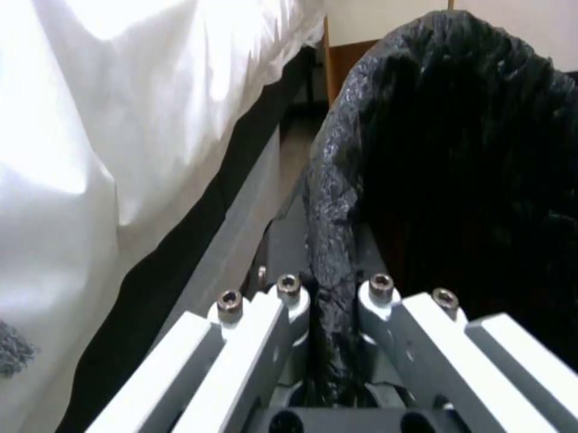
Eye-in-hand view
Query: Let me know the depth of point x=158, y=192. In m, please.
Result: 0.255 m
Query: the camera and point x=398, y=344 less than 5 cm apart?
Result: no
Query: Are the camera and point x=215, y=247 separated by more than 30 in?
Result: no
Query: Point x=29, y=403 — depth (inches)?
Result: 6.3 in
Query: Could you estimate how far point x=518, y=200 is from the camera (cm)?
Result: 17.9 cm
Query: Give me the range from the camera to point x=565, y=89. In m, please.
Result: 0.158 m
